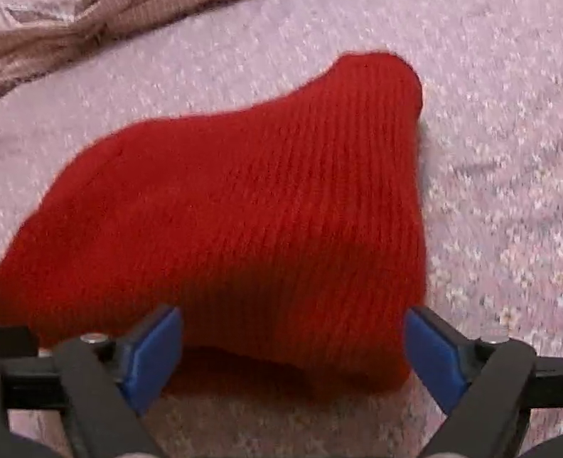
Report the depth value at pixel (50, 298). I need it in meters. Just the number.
0.221

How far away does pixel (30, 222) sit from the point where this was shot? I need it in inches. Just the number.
9.9

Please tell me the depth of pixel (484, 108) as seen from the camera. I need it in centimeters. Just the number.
36.3

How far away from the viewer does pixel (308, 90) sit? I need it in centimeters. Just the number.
30.4

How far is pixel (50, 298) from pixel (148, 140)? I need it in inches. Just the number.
4.5

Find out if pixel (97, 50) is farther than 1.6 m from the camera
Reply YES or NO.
NO

